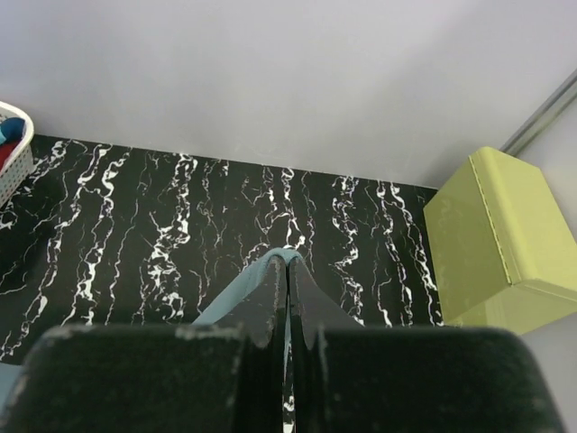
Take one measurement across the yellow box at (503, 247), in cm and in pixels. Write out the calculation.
Actual size ≈ 34.1 cm
Edges: (484, 147), (520, 332)
Apparent size = √((520 − 484)² + (332 − 147)²) = 188 px
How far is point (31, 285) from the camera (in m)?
0.52
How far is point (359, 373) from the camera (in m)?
0.03
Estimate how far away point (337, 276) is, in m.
0.65
